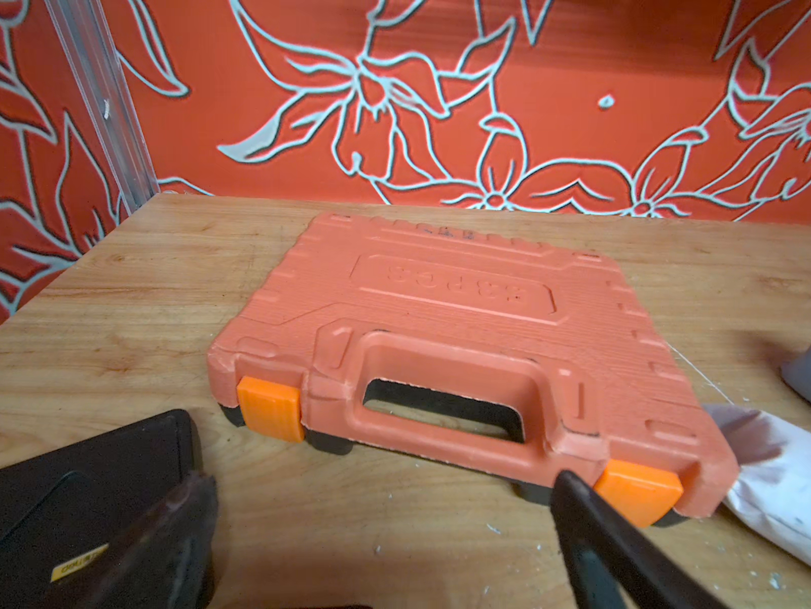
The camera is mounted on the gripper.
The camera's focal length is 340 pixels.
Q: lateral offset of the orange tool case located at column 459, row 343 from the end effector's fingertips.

Right 4.4 cm

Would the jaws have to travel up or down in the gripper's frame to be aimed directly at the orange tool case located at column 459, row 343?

Down

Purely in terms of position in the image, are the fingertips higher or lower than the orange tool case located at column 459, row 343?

Lower

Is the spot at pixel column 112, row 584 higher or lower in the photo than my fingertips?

Lower

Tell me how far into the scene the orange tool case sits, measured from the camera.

About 19.7 cm

